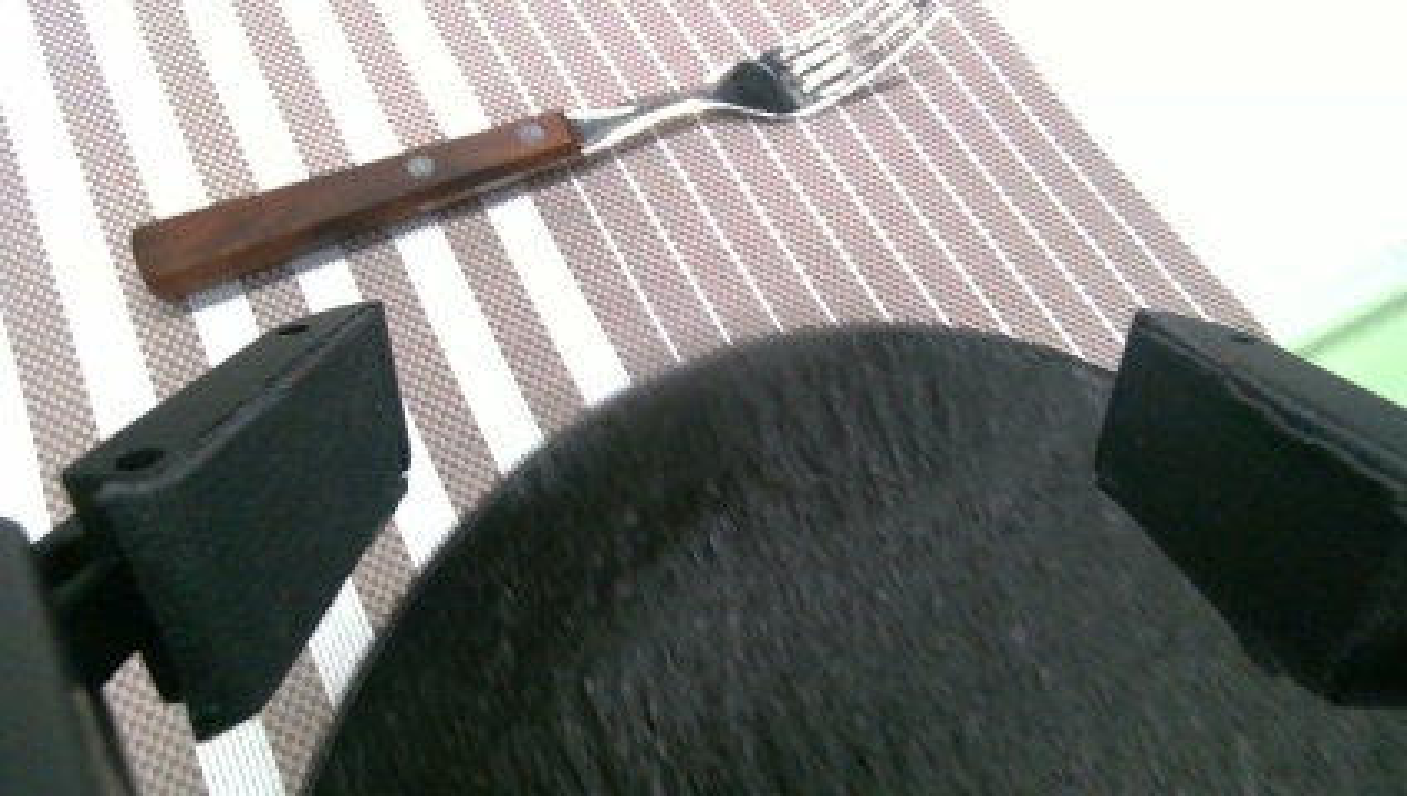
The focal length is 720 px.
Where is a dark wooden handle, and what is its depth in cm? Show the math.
Location: (240, 237)
Edge pixels: (139, 269), (567, 126)
Span in pixels = √((567 − 139)² + (269 − 126)²) = 451 px
Physical span ≈ 9.4 cm
Depth = focal length × physical span ÷ span in pixels = 720 × 9.4 ÷ 451 = 15.0 cm
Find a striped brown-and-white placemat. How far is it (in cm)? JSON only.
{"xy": [934, 207], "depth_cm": 18.8}
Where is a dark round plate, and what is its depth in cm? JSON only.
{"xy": [808, 588], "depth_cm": 13.5}
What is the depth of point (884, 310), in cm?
17.4
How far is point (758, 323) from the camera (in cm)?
16.8
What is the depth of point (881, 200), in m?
0.187
